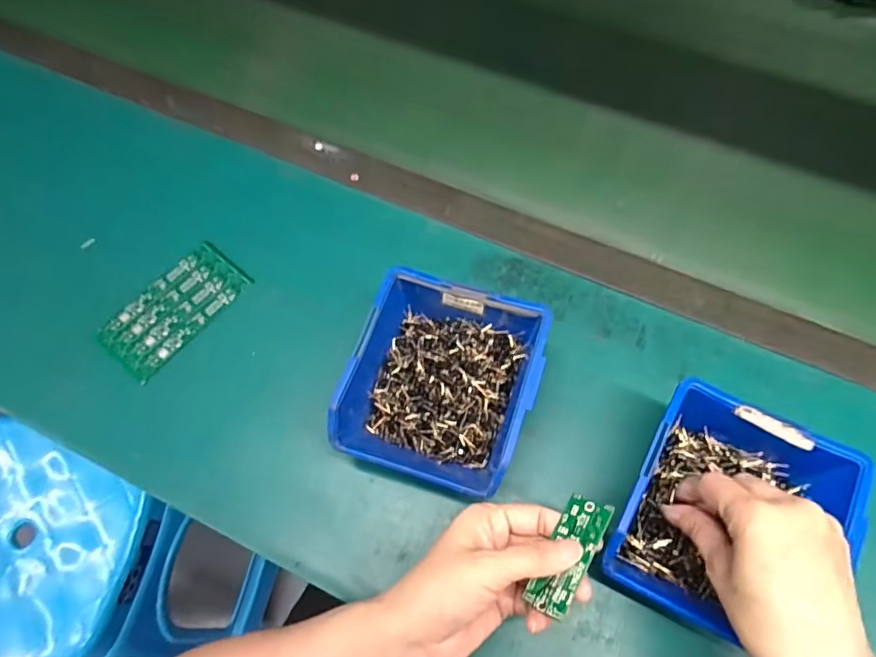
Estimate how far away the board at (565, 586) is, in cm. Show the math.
Endpoints: (595, 502), (539, 612)
Real size: about 6.8 cm
Size in pixels = sqrt((595 - 539)^2 + (612 - 502)^2) = 123 px
Focal length: about 520 px
Distance from the camera = focal length * real size / size in pixels = 520 * 6.8 / 123 = 28.7 cm
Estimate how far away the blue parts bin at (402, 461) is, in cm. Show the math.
Endpoints: (474, 289), (405, 476)
Real size: about 14.1 cm
Size in pixels = sqrt((474 - 405)^2 + (476 - 289)^2) = 199 px
Distance from the camera = focal length * real size / size in pixels = 520 * 14.1 / 199 = 36.8 cm
